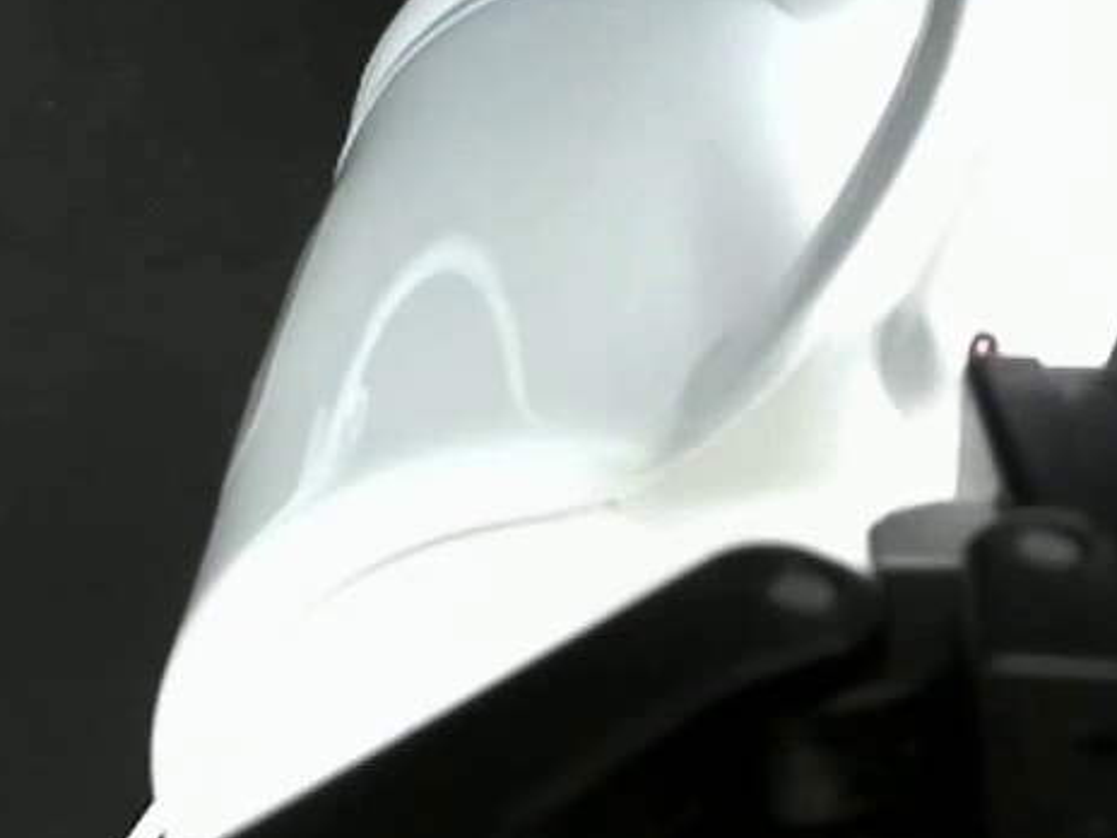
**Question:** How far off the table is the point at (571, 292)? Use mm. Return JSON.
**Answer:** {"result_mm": 143}

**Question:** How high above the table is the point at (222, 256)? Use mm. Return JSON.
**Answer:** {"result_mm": 0}

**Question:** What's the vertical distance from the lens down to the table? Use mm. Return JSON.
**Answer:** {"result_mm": 335}

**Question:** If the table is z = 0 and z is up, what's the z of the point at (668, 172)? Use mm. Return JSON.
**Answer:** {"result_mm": 117}

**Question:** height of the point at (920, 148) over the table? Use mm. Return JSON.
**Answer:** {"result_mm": 162}

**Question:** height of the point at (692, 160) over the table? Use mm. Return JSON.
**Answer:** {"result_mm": 114}

